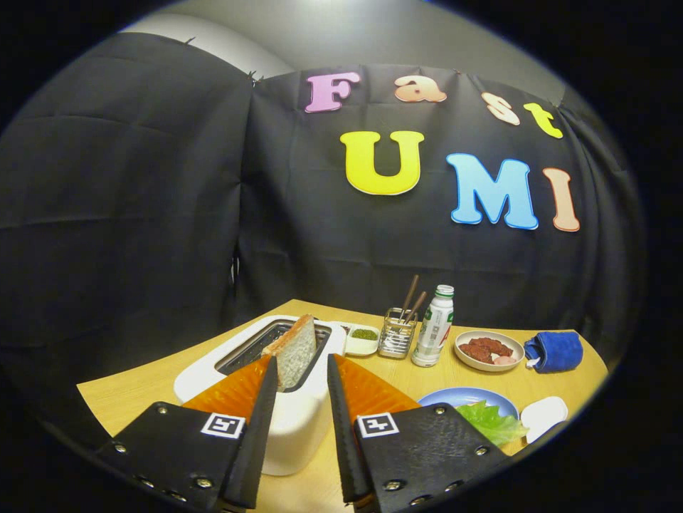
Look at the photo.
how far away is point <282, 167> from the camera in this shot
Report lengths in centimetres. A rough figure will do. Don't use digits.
eighty-four centimetres
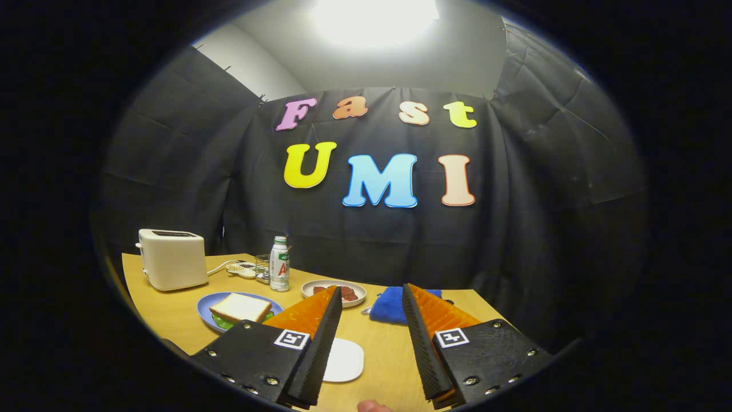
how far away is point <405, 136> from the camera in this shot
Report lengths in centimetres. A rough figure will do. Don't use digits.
ninety centimetres
